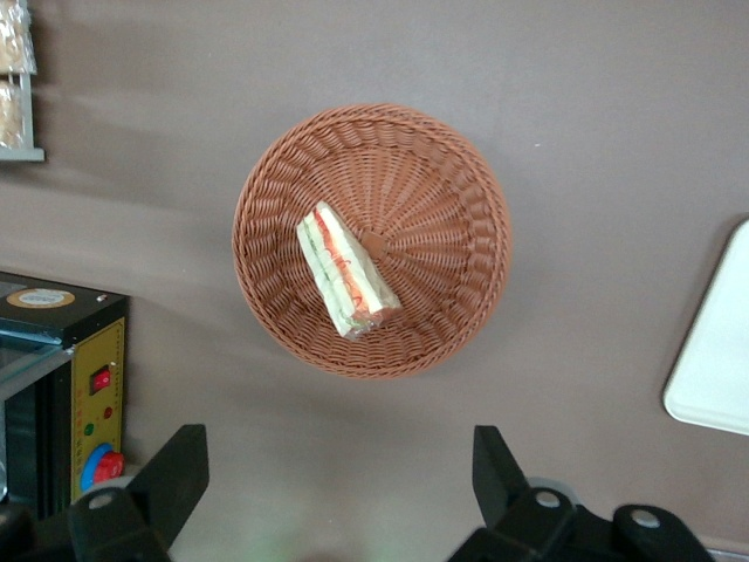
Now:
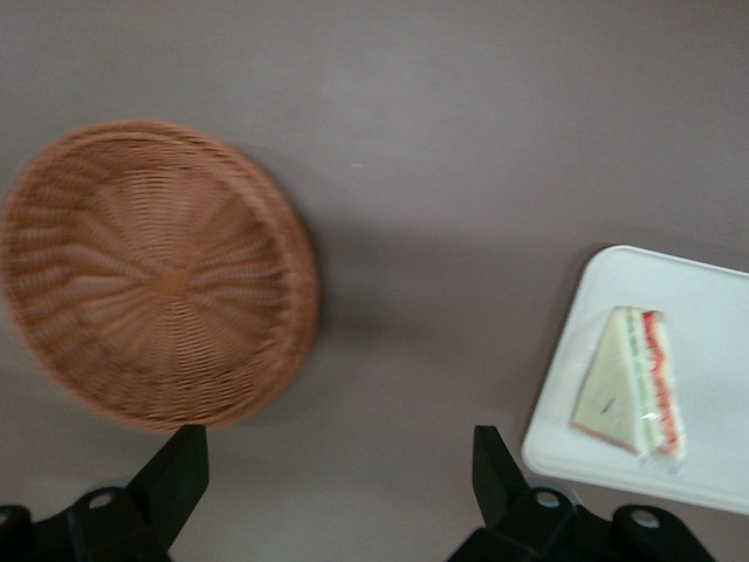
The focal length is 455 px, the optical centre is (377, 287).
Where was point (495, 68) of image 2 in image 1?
[667, 58]
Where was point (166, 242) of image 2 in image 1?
[369, 212]
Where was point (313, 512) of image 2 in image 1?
[468, 457]
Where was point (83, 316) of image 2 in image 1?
[287, 278]
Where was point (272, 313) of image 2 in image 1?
[456, 274]
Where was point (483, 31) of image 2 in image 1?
[659, 25]
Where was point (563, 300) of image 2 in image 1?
[710, 263]
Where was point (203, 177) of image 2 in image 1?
[407, 154]
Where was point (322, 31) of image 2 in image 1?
[517, 27]
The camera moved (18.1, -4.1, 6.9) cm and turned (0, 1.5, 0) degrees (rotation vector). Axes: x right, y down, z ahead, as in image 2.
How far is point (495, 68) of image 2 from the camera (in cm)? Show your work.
Same point in image 1: (667, 58)
Lens distortion: small
Corrected for the turn = (667, 58) rotated by (0, -1.5, 0) degrees = (651, 62)
Disparity in x = 651 − 495 = 156 px
Pixels from centre = 651 − 377 = 274 px
Depth = (focal length × move right − pixels from centre × move ahead) / disparity = (455 × 18.1 − 274 × 6.9) / 156 = (8235.5 − 1890.6) / 156 = 6344.9 / 156 = 40.7 cm
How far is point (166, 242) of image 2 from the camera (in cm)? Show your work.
Same point in image 1: (369, 212)
Lens distortion: small
Corrected for the turn = (369, 212) rotated by (0, -1.5, 0) degrees = (357, 212)
Disparity in x = 357 − 166 = 191 px
Pixels from centre = 357 − 377 = -20 px
Depth = (focal length × move right − pixels from centre × move ahead) / disparity = (455 × 18.1 − (-20) × 6.9) / 191 = (8235.5 − (-138)) / 191 = 8373.5 / 191 = 43.8 cm
